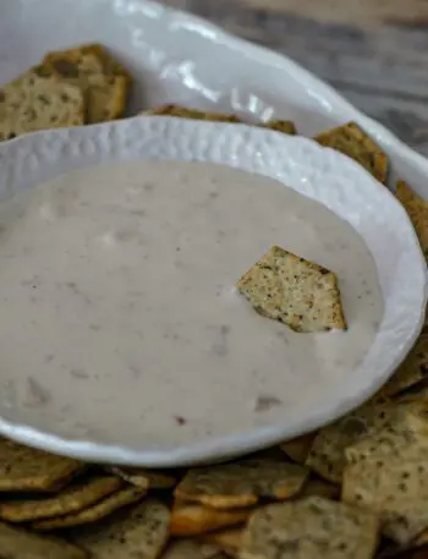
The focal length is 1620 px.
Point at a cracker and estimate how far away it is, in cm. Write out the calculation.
Position in the image: (241, 483)
Edges: (175, 491), (307, 475)
Size in the image = √((307 − 175)² + (491 − 475)²) = 133 px
Real size ≈ 4.5 cm
Distance from the camera = focal length × real size ÷ size in the image = 1620 × 4.5 ÷ 133 = 54.8 cm
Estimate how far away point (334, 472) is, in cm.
56.4
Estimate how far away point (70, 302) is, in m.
0.59
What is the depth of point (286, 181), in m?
0.67
